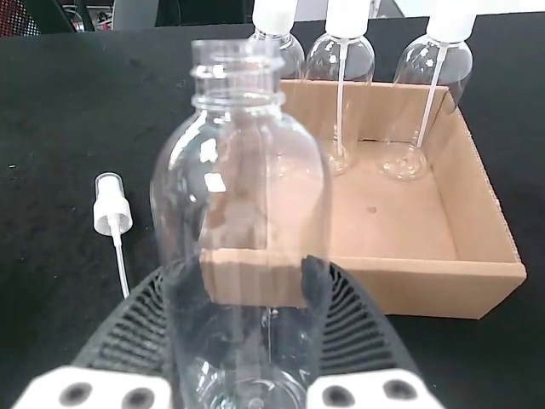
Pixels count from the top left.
lens-to-surface at column 500, row 143 distance - 28 centimetres
distance camera to the surface at column 347, row 235 - 24 centimetres
straight-line distance the surface at column 347, row 235 to the surface at column 25, row 107 - 27 centimetres
measured depth of the surface at column 419, row 159 - 26 centimetres
